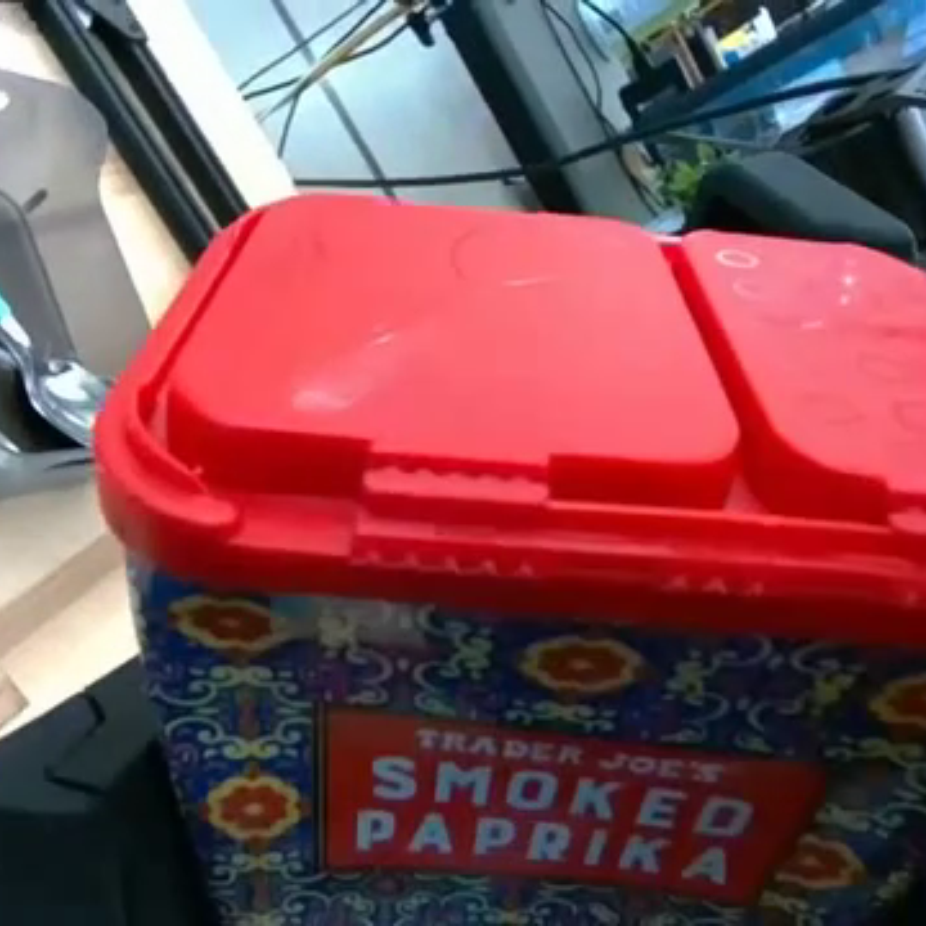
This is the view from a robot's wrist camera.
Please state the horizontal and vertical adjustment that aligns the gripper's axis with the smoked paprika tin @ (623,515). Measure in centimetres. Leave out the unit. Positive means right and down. 0.2, -3.6
